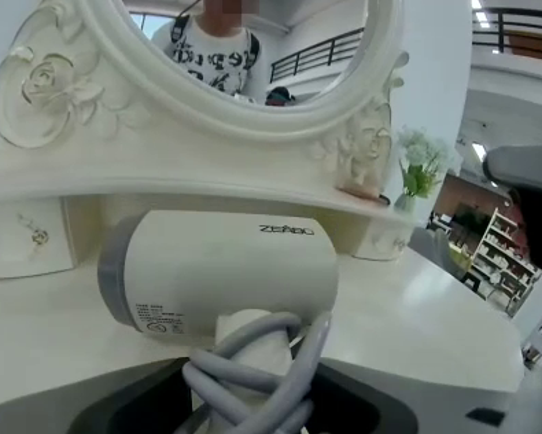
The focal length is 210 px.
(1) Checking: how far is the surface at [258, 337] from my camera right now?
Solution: roughly 0.073 meters
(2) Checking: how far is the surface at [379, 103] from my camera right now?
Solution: roughly 0.374 meters
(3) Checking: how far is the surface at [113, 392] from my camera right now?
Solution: roughly 0.038 meters
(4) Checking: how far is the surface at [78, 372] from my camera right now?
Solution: roughly 0.074 meters
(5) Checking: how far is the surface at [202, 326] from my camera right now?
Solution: roughly 0.087 meters
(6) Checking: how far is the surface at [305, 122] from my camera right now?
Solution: roughly 0.322 meters
